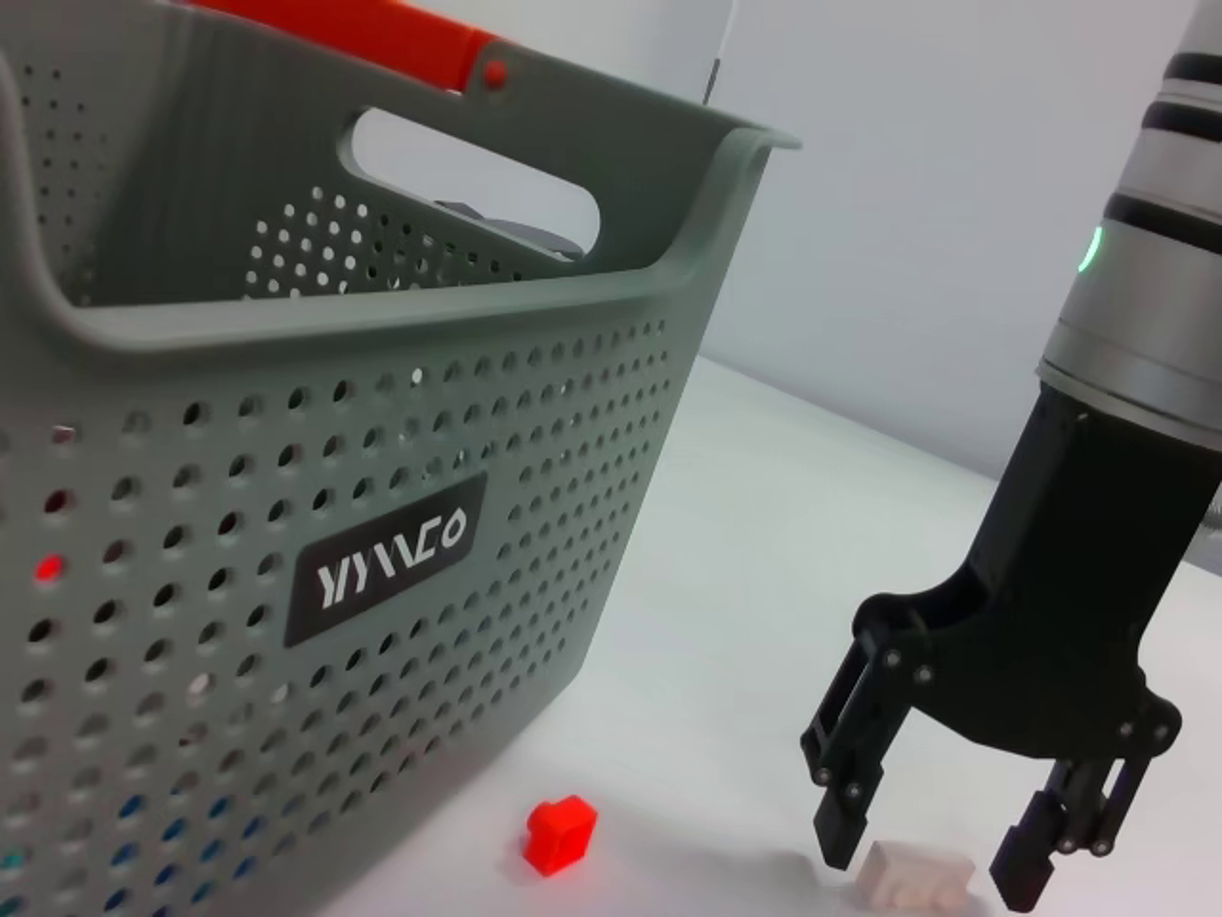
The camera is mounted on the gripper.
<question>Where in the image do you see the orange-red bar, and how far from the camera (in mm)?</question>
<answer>(384, 31), 421 mm</answer>
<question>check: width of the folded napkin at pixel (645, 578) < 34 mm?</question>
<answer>Can't see any folded napkin</answer>
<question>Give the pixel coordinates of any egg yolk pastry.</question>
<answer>Not in this picture</answer>
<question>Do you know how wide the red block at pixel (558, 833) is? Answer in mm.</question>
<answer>18 mm</answer>
